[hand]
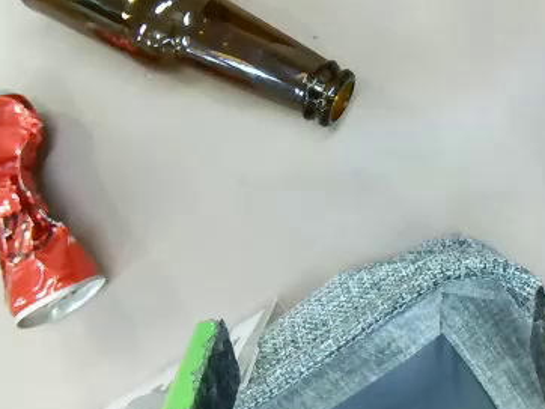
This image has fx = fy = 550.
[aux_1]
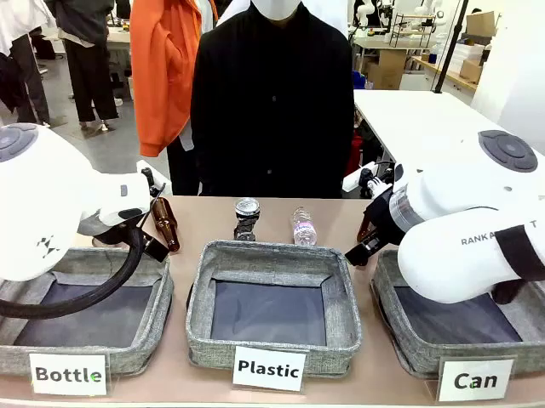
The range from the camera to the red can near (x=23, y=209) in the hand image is 10 inches.
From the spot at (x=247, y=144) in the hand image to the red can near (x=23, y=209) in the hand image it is 4 inches.
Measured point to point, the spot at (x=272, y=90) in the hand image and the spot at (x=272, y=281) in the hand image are 3 inches apart.
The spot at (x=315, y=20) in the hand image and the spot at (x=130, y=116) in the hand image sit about 4 inches from each other.
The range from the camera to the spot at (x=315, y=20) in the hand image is 10 inches.
